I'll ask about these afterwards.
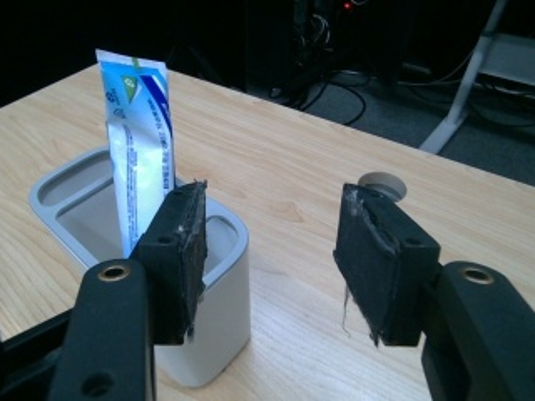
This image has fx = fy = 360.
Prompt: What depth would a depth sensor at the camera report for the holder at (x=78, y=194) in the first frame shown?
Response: ~0.225m.

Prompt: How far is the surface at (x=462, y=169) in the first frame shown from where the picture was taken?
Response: ~0.412m.

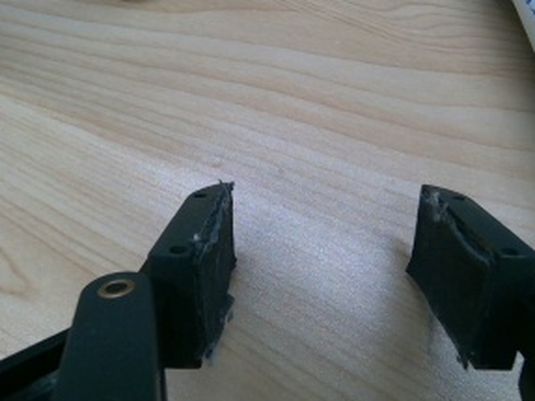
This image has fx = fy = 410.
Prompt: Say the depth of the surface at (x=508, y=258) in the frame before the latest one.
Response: ~0.327m.

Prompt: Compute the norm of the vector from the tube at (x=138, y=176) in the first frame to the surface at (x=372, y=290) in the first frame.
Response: ~0.171m.

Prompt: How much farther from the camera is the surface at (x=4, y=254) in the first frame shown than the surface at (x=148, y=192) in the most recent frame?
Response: 0.209m.

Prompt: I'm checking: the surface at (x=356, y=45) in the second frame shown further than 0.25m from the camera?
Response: No.

